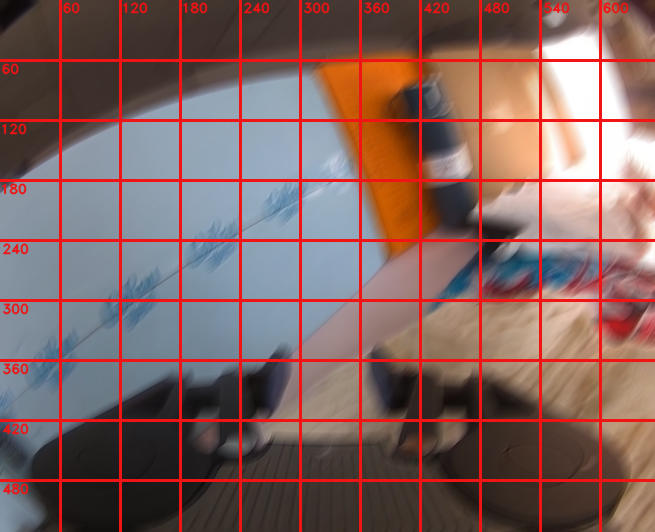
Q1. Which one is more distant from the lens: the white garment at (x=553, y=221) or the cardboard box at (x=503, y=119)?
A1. cardboard box

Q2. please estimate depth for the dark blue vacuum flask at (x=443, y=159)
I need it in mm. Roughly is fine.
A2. 373

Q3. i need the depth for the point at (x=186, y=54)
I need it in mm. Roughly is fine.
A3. 2226

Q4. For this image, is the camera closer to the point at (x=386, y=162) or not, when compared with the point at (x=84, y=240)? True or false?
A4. false

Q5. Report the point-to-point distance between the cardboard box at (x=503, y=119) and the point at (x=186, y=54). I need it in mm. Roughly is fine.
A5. 3260

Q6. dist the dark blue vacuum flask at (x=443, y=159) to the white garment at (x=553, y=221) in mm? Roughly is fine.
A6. 172

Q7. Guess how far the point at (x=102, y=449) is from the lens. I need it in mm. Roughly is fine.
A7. 48

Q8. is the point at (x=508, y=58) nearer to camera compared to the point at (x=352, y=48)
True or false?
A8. true

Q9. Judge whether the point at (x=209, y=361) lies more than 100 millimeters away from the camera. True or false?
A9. true

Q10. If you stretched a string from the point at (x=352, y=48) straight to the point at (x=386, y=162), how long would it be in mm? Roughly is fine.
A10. 4697

